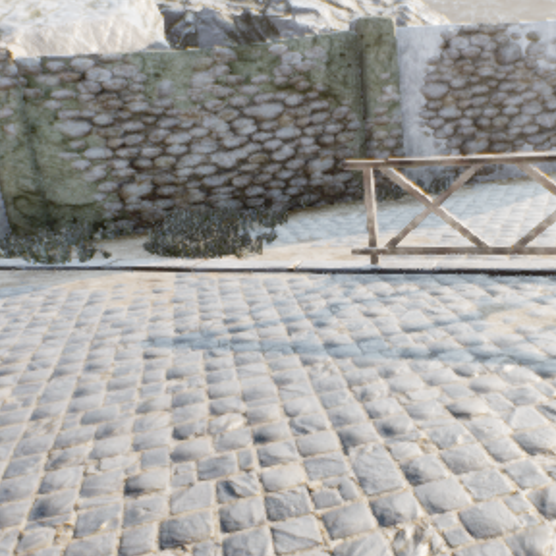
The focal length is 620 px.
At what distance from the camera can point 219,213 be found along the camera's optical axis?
36.3 feet

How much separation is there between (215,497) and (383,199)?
8517 millimetres

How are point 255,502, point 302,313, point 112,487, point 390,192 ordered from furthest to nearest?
point 390,192
point 302,313
point 112,487
point 255,502

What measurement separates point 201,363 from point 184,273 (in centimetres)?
305

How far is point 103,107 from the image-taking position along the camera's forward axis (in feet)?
35.0

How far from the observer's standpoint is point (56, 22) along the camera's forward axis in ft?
41.7

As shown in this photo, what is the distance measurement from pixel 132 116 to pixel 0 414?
276 inches

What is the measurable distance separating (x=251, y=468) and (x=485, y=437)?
138 centimetres

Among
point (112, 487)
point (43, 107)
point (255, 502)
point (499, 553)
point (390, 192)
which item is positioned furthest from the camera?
point (390, 192)

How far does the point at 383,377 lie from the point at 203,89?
25.4 feet

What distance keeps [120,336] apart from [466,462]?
3779 millimetres

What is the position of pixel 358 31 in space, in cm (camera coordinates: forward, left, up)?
(1082, -147, 437)

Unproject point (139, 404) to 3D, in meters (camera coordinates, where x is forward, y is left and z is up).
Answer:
(4.65, 0.97, -0.91)

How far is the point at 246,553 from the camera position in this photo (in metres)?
2.96

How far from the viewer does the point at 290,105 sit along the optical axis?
436 inches

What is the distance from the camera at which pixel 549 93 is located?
38.3 ft

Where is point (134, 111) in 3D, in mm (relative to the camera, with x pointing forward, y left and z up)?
(10751, 2343, 2823)

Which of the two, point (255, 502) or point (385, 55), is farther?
point (385, 55)

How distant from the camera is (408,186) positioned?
21.8 feet

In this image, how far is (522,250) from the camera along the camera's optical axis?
6.27 m

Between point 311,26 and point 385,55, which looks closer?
point 385,55

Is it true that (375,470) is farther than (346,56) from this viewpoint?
No

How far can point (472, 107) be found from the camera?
11.5 m
